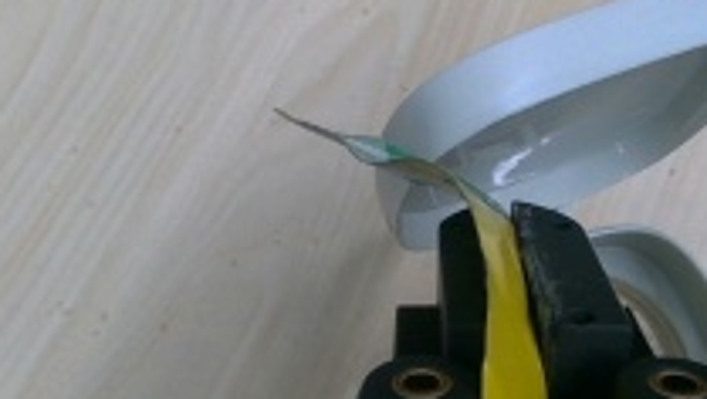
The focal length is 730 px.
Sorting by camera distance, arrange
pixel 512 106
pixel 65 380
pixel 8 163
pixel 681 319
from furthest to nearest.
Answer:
pixel 8 163, pixel 65 380, pixel 681 319, pixel 512 106

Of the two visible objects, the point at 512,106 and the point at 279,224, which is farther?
the point at 279,224

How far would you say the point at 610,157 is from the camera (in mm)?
172

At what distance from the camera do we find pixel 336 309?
0.901 feet

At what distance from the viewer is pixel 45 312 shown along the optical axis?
0.903ft

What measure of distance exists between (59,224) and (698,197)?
0.249m

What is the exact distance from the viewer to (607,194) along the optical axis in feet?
0.940

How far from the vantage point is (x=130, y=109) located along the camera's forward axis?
29.5 cm

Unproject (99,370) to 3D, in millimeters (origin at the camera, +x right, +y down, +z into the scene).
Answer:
(-89, 61, 270)

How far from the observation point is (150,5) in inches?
12.05

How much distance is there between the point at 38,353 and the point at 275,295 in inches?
3.34

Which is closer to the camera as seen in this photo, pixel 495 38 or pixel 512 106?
pixel 512 106

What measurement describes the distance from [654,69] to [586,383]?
0.278 ft

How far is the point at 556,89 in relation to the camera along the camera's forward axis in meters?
0.105

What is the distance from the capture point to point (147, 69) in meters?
0.299

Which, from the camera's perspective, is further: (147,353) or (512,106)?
(147,353)

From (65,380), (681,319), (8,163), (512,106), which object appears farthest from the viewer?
(8,163)

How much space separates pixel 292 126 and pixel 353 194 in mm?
36

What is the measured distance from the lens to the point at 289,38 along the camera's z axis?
303mm

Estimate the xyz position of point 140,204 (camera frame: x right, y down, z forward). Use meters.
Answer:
(-0.079, 0.002, 0.285)

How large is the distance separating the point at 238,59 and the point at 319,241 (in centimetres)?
8.1

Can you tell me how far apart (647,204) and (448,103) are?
0.670 ft

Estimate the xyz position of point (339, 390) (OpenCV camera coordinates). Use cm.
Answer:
(-0.4, 7.0, 26.7)
